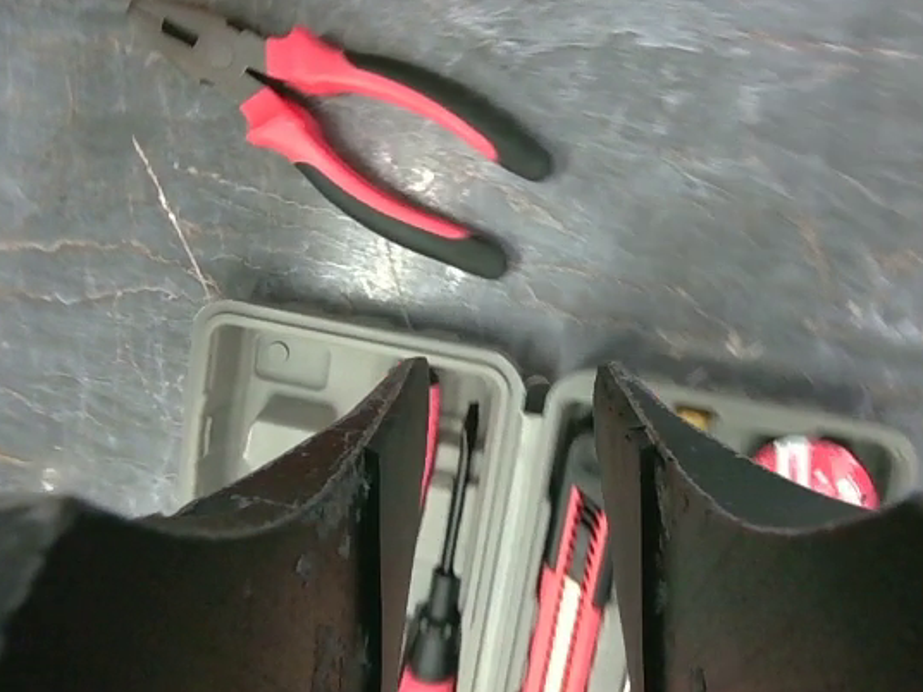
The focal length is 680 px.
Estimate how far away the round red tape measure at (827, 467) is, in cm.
21.1
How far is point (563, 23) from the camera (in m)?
0.233
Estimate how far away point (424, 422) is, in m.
0.139
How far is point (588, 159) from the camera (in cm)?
23.9
